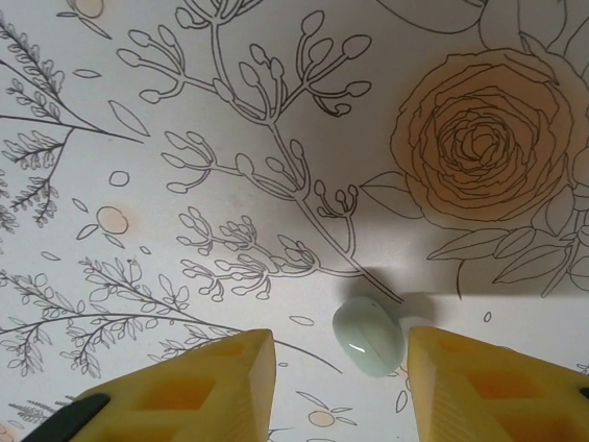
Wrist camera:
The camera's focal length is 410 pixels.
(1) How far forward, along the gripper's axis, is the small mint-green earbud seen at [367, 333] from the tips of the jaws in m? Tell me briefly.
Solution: About 0.008 metres.
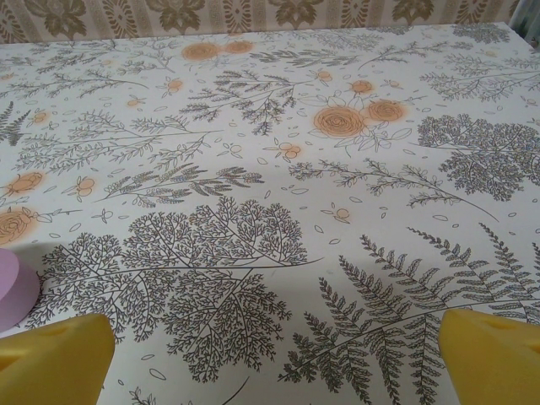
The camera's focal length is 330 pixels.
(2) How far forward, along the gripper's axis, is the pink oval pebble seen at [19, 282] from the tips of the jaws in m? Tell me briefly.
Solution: About 0.059 metres.
